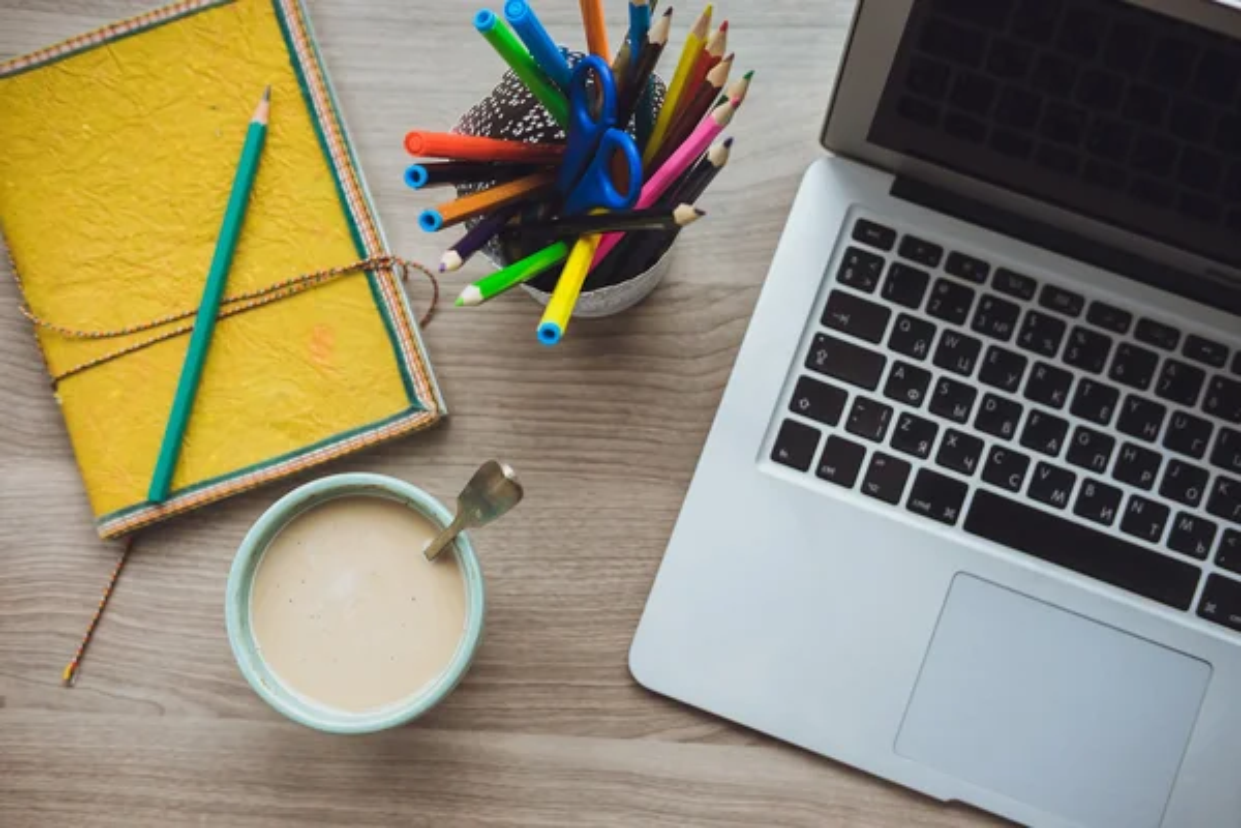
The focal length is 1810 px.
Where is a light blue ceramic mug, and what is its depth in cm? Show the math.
Location: (247, 582)
Edge pixels: (331, 477), (360, 731)
Span in pixels = √((360 - 331)² + (731 - 477)²) = 256 px
Real span ≈ 9.3 cm
Distance = focal length × real span / span in pixels = 1810 × 9.3 / 256 = 65.8 cm
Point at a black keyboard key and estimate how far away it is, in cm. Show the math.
Location: (1082, 549)
Edge pixels: (971, 508), (1194, 590)
Span in pixels = √((1194 - 971)² + (590 - 508)²) = 238 px
Real span ≈ 9.0 cm
Distance = focal length × real span / span in pixels = 1810 × 9.0 / 238 = 68.4 cm
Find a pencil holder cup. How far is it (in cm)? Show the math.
Location: (542, 129)
Edge pixels: (501, 79), (625, 309)
Span in pixels = √((625 - 501)² + (309 - 79)²) = 261 px
Real span ≈ 9.8 cm
Distance = focal length × real span / span in pixels = 1810 × 9.8 / 261 = 68.0 cm
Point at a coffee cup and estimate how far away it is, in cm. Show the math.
Location: (354, 605)
Edge pixels: (346, 475), (360, 731)
Span in pixels = √((360 - 346)² + (731 - 475)²) = 256 px
Real span ≈ 9.5 cm
Distance = focal length × real span / span in pixels = 1810 × 9.5 / 256 = 67.2 cm
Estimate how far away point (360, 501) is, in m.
0.677
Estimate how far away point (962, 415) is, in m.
0.684
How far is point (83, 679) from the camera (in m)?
0.726
